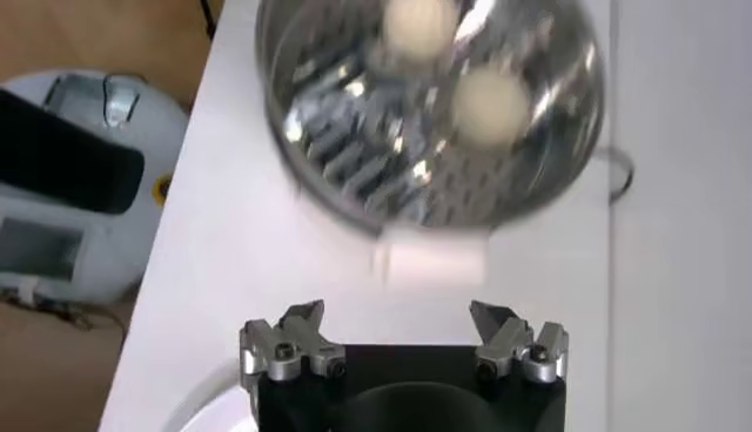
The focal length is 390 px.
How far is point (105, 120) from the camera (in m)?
1.005
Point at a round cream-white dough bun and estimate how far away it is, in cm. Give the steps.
Position in the image: (421, 21)
Endpoints: (383, 31), (455, 31)
Span in the image = 455 - 383 = 72 px
True span ≈ 6.8 cm
Depth = focal length * true span / span in the image = 390 * 6.8 / 72 = 36.8 cm
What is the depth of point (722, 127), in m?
0.626
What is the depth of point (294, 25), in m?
0.367
